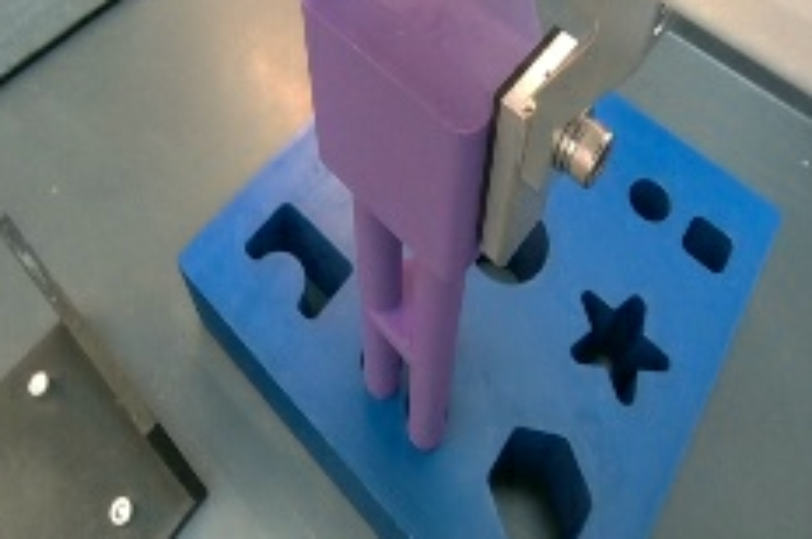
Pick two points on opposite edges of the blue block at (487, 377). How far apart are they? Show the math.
True span: about 24.0 cm
Edge pixels: (350, 494), (726, 175)
Apparent span = sqrt((726 - 350)^2 + (494 - 175)^2) = 493 px
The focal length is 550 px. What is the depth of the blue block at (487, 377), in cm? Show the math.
Distance from the camera = focal length * true span / apparent span = 550 * 24.0 / 493 = 26.8 cm
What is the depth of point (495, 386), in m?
0.246
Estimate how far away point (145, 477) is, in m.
0.270
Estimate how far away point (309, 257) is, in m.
0.305
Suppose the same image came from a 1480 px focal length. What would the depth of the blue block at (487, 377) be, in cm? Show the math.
Distance from the camera = focal length * true span / apparent span = 1480 * 24.0 / 493 = 72.0 cm
